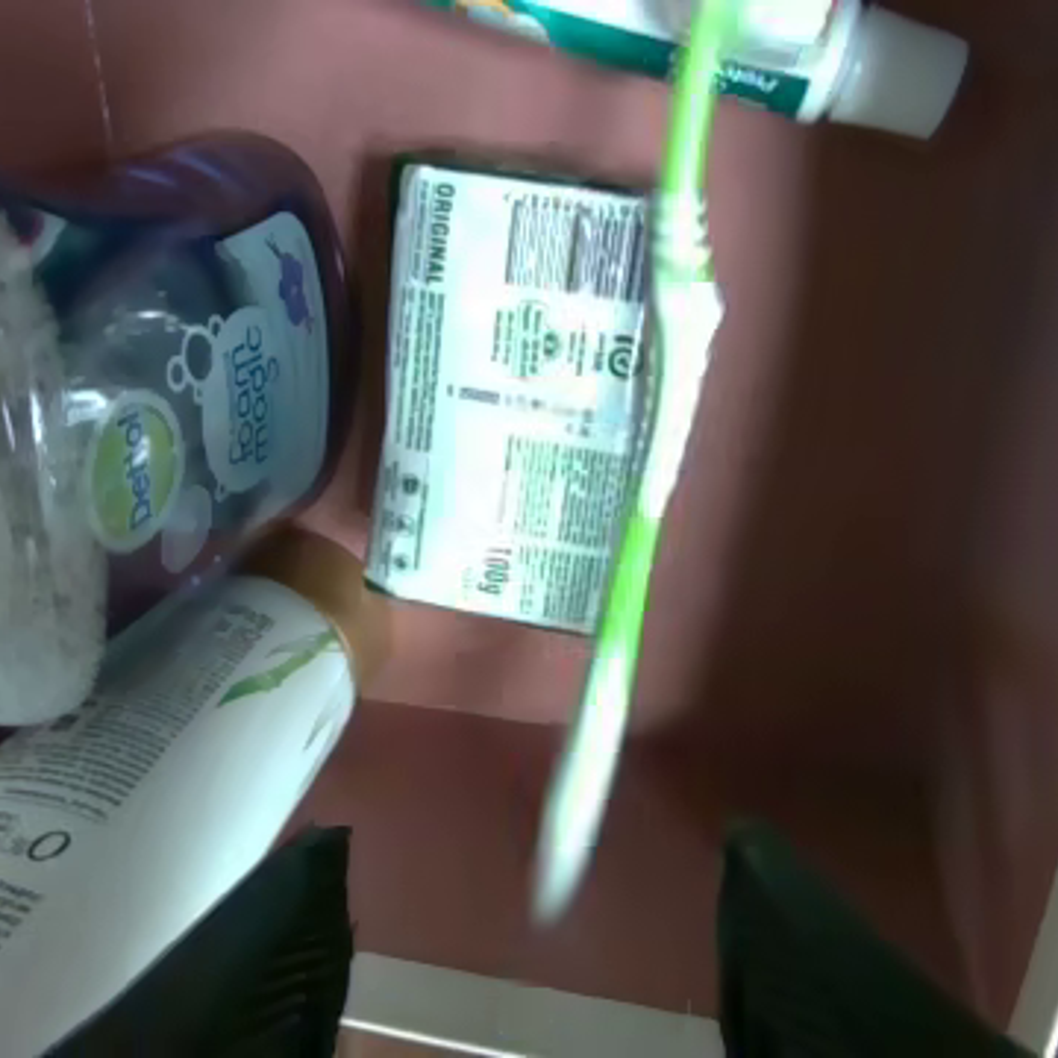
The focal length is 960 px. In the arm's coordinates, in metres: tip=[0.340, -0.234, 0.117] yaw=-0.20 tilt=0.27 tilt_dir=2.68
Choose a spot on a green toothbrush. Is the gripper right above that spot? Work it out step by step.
Green toothbrush: at (636, 551)
Spot straight below the gripper: (639, 522)
Offset right in the image ≈ 0.000 m
Offset up in the image ≈ -0.006 m
Image right, in the arm's axes = (cos(yaw), sin(yaw)) = (cos(-0.20), sin(-0.20)) = (0.980, -0.199)
Image up, in the arm's axes = (-sin(yaw), cos(yaw)) = (0.199, 0.980)
Move = offset right × image right + offset up × image up = 0.000 × (0.980, -0.199) + (-0.006) × (0.199, 0.980) = (-0.001, -0.006) m
Target = tip + move = (0.340, -0.234) + (-0.001, -0.006) = (0.339, -0.240) m
Length of the move = √((-0.001)² + (-0.006)²) = 0.006 m
Lined up (within 0.02 m)? 0.006 < 0.02, so yes
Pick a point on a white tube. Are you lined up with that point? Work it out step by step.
White tube: at (77, 839)
Spot straight below the gripper: (639, 522)
Offset right in the image ≈ -0.071 m
Offset up in the image ≈ -0.030 m
Image right, in the arm's axes = (cos(yaw), sin(yaw)) = (cos(-0.20), sin(-0.20)) = (0.980, -0.199)
Image up, in the arm's axes = (-sin(yaw), cos(yaw)) = (0.199, 0.980)
Move = offset right × image right + offset up × image up = -0.071 × (0.980, -0.199) + (-0.030) × (0.199, 0.980) = (-0.076, -0.015) m
Target = tip + move = (0.340, -0.234) + (-0.076, -0.015) = (0.264, -0.249) m
Length of the move = √((-0.076)² + (-0.015)²) = 0.077 m
Lined up (within 0.02 m)? 0.077 ≥ 0.02, so no
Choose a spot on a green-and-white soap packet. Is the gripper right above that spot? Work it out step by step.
Green-and-white soap packet: at (498, 398)
Spot straight below the gripper: (639, 522)
Offset right in the image ≈ -0.027 m
Offset up in the image ≈ 0.023 m
Image right, in the arm's axes = (cos(yaw), sin(yaw)) = (cos(-0.20), sin(-0.20)) = (0.980, -0.199)
Image up, in the arm's axes = (-sin(yaw), cos(yaw)) = (0.199, 0.980)
Move = offset right × image right + offset up × image up = -0.027 × (0.980, -0.199) + 0.023 × (0.199, 0.980) = (-0.022, 0.028) m
Target = tip + move = (0.340, -0.234) + (-0.022, 0.028) = (0.318, -0.206) m
Length of the move = √((-0.022)² + 0.028²) = 0.036 m
Lined up (within 0.02 m)? 0.036 ≥ 0.02, so no
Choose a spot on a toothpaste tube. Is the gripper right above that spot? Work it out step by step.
Toothpaste tube: at (739, 42)
Spot straight below the gripper: (639, 522)
Offset right in the image ≈ 0.011 m
Offset up in the image ≈ 0.083 m
Image right, in the arm's axes = (cos(yaw), sin(yaw)) = (cos(-0.20), sin(-0.20)) = (0.980, -0.199)
Image up, in the arm's axes = (-sin(yaw), cos(yaw)) = (0.199, 0.980)
Move = offset right × image right + offset up × image up = 0.011 × (0.980, -0.199) + 0.083 × (0.199, 0.980) = (0.027, 0.079) m
Target = tip + move = (0.340, -0.234) + (0.027, 0.079) = (0.367, -0.155) m
Length of the move = √(0.027² + 0.079²) = 0.083 m
Lined up (within 0.02 m)? 0.083 ≥ 0.02, so no
